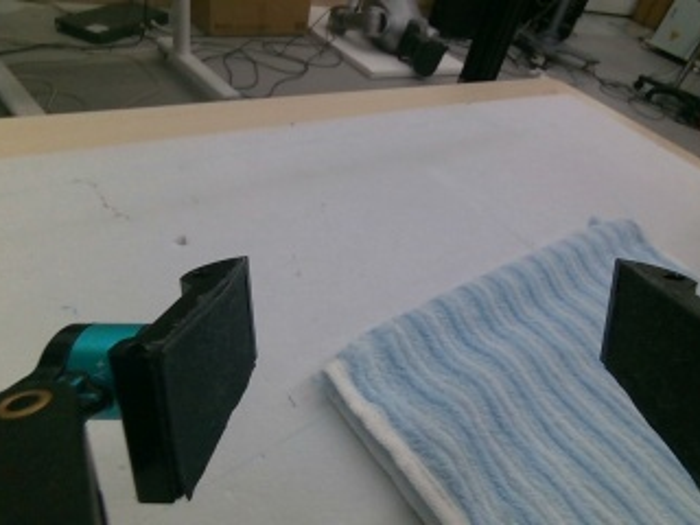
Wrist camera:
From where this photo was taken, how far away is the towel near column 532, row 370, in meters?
0.220 m
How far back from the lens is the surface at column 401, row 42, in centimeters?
230.9 cm
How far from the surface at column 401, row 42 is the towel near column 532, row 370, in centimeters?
238.1 cm
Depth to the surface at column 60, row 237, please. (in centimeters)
22.5 cm
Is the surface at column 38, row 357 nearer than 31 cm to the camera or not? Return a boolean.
True
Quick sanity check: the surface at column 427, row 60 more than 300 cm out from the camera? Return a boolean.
False
